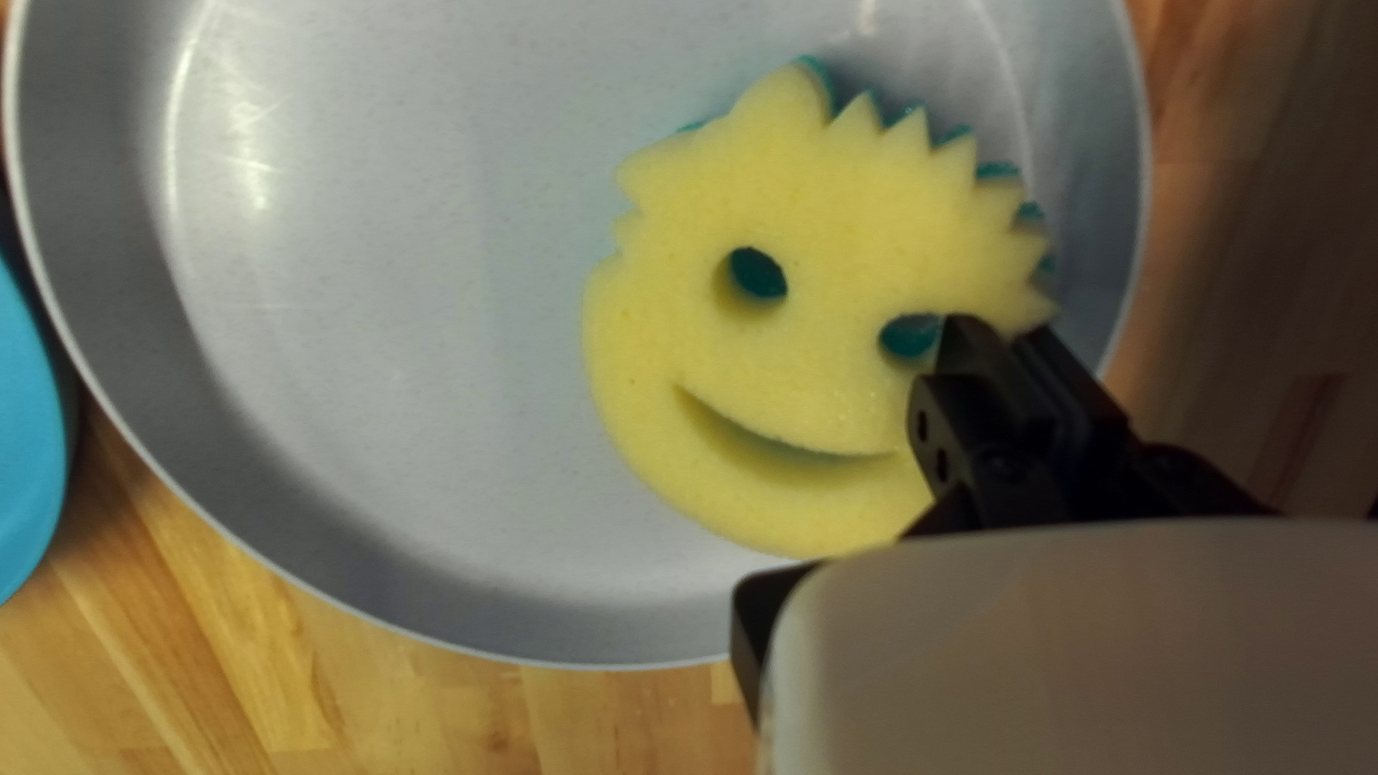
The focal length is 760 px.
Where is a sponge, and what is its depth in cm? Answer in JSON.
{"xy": [746, 372], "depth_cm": 16.3}
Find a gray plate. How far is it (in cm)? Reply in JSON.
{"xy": [372, 331], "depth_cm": 20.1}
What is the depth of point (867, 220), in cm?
14.6
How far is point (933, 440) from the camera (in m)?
0.14
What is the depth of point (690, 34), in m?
0.17
